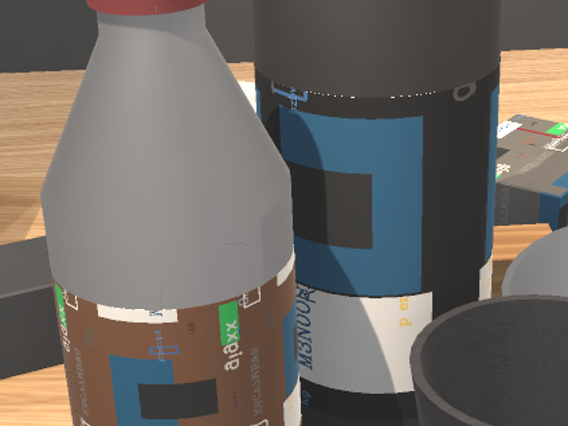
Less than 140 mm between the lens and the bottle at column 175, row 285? Nope
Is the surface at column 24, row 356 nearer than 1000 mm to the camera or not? Yep
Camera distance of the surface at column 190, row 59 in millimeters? It's about 285 mm away.
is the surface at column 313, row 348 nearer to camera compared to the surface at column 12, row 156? Yep
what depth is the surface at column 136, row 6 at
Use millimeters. Looks like 276 mm.
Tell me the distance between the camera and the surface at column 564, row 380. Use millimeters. About 373 mm from the camera.
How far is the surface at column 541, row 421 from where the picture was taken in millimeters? About 379 mm from the camera.
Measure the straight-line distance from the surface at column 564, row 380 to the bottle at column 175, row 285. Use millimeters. It comes to 148 mm.
